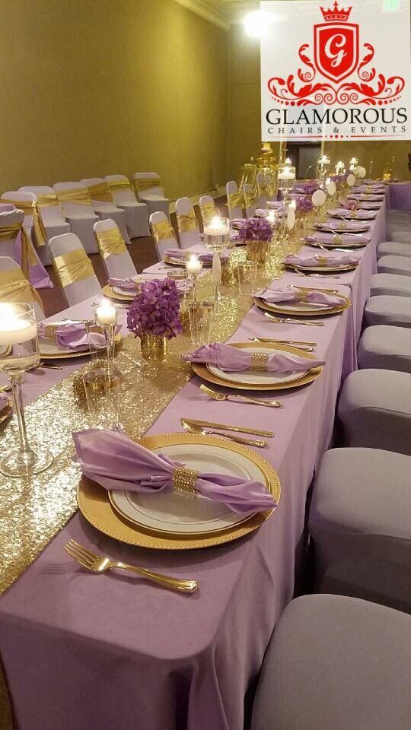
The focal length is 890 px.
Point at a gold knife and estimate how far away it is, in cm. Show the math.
Location: (229, 427)
Endpoints: (184, 420), (273, 435)
Span in the image = √((273 − 184)² + (435 − 420)²) = 90 px
Real span ≈ 17.5 cm
Distance from the camera = focal length × real span / span in the image = 890 × 17.5 / 90 = 173.1 cm
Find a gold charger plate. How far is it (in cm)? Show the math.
Location: (170, 541)
Endpoints: (86, 517), (279, 485)
Span in the image = √((279 − 86)² + (517 − 485)²) = 196 px
Real span ≈ 30.8 cm
Distance from the camera = focal length × real span / span in the image = 890 × 30.8 / 196 = 139.9 cm
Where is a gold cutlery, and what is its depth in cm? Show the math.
Location: (109, 564)
Endpoints: (64, 547), (196, 588)
Span in the image = √((196 − 64)² + (588 − 547)²) = 138 px
Real span ≈ 20.7 cm
Distance from the camera = focal length × real span / span in the image = 890 × 20.7 / 138 = 133.5 cm
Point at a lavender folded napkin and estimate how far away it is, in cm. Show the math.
Location: (158, 471)
Endpoints: (76, 449), (275, 503)
Span in the image = √((275 − 76)² + (503 − 449)²) = 206 px
Real span ≈ 34.2 cm
Distance from the camera = focal length × real span / span in the image = 890 × 34.2 / 206 = 147.8 cm
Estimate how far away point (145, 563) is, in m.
1.335
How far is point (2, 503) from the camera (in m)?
1.472
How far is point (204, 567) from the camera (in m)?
1.328
